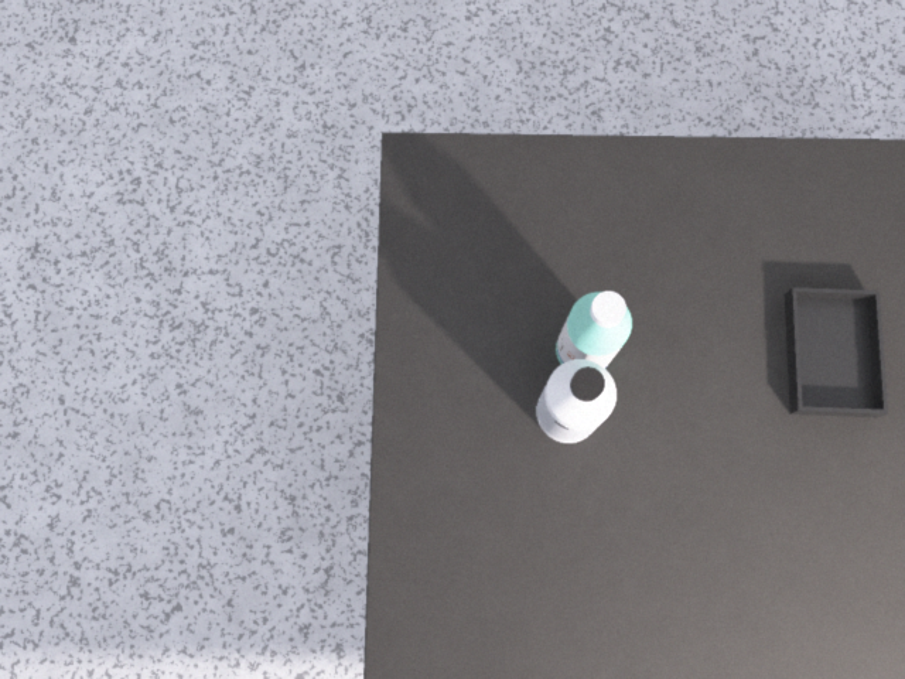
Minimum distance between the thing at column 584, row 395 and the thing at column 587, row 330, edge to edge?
0.3 inches

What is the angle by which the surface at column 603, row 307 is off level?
0°

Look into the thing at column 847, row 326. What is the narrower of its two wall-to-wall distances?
3.3 inches

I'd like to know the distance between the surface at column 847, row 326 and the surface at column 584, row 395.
14.0 inches

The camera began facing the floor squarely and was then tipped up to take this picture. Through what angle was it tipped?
14°

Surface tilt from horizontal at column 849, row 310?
0°

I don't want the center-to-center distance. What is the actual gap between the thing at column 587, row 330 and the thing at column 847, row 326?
7.3 inches

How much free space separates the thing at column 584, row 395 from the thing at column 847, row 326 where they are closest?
7.9 inches

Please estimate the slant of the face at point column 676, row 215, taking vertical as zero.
90°

